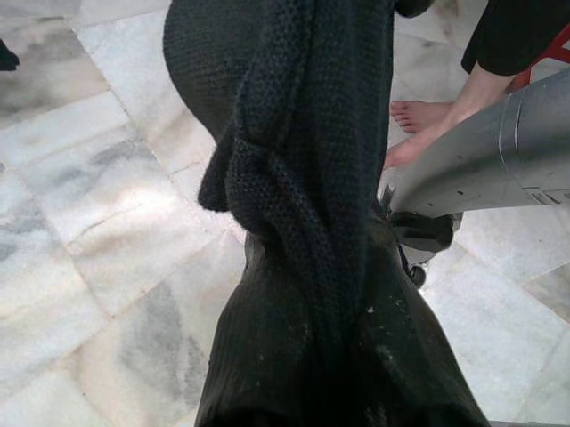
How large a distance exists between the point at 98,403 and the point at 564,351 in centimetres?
93.9

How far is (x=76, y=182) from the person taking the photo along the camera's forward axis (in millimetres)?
792

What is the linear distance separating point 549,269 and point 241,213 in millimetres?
952

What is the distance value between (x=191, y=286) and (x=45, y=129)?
0.52 metres

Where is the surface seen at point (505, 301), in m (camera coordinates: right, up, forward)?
(0.483, -0.180, 0.763)

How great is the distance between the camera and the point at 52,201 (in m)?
0.78

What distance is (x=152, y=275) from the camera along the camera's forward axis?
74.0 centimetres

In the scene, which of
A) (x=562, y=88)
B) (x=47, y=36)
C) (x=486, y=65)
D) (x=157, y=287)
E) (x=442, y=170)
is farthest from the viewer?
(x=47, y=36)

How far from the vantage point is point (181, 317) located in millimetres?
718

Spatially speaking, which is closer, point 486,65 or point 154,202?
point 486,65

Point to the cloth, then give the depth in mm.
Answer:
[303, 214], 59 mm

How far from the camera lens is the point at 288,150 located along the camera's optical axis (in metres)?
0.06

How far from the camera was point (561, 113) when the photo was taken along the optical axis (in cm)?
24.3

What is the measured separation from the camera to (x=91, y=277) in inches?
28.90

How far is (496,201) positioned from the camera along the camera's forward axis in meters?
0.33

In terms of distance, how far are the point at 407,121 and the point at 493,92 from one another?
0.785 ft

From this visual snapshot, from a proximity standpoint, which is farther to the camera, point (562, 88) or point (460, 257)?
point (460, 257)

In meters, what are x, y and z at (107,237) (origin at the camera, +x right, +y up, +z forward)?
(-0.375, -0.043, 0.759)
